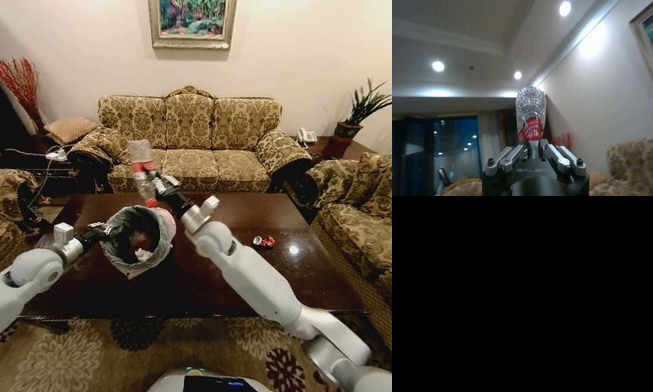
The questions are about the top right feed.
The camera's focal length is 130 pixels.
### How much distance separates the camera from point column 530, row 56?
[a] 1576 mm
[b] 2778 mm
[b] 2778 mm

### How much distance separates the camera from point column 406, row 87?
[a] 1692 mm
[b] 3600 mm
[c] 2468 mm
[c] 2468 mm

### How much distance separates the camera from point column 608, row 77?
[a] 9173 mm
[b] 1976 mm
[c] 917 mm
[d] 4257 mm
[b] 1976 mm

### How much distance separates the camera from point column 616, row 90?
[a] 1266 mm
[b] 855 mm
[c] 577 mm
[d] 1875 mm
[d] 1875 mm

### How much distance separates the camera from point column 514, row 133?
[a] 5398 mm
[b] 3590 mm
[b] 3590 mm

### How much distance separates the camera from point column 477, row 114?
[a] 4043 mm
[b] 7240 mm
[a] 4043 mm

